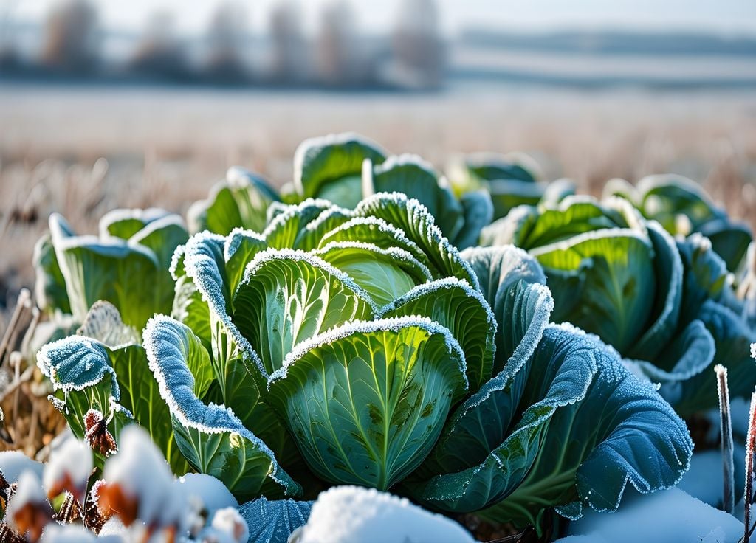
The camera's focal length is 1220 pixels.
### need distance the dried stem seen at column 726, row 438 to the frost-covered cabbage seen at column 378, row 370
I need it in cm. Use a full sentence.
The frost-covered cabbage seen at column 378, row 370 lies at a distance from the dried stem seen at column 726, row 438 of about 26.3 centimetres.

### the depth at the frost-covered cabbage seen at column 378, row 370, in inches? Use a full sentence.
The camera is separated from the frost-covered cabbage seen at column 378, row 370 by 31.7 inches.

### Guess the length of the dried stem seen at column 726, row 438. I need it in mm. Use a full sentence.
The true length of the dried stem seen at column 726, row 438, not its pixel size, is 107 millimetres.

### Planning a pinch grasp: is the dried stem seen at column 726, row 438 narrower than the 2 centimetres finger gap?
yep

